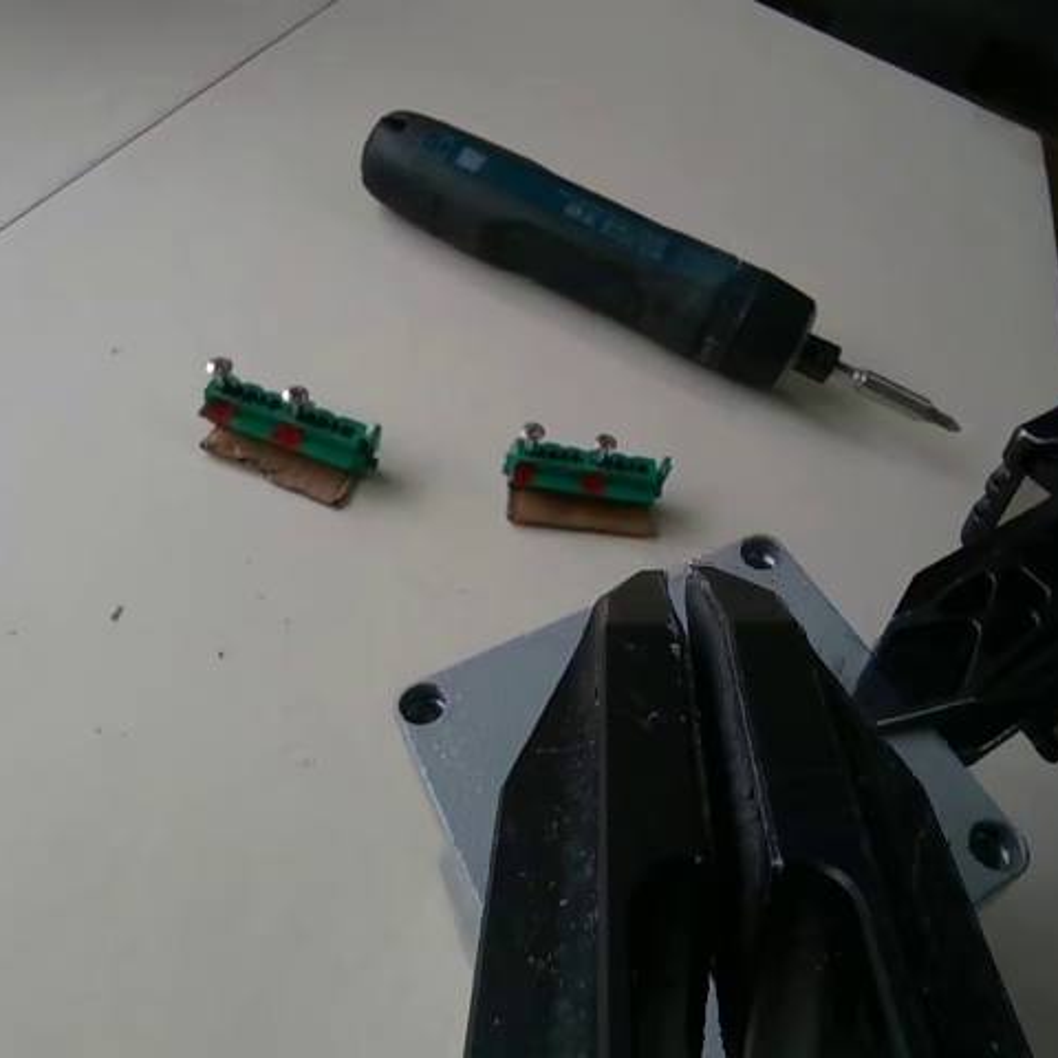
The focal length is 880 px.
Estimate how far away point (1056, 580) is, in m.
0.149
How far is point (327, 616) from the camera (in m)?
0.221
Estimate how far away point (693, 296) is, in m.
0.298
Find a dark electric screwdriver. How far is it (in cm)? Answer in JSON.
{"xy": [710, 307], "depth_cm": 29.8}
